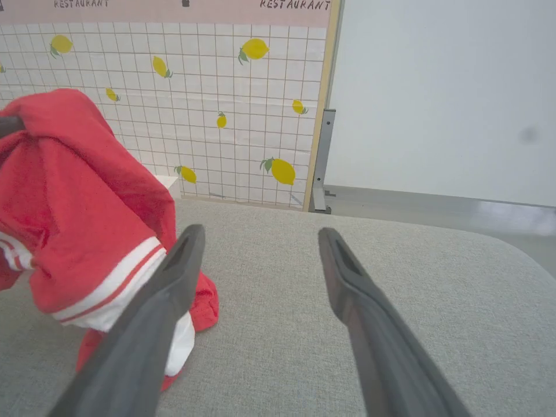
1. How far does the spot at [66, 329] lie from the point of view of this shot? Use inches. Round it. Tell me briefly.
The camera is 10 inches from the spot at [66, 329].
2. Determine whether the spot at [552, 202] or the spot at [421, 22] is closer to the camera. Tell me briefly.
The spot at [421, 22] is nearer the lens.
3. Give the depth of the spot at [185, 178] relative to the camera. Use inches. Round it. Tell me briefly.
Maybe 40 inches.
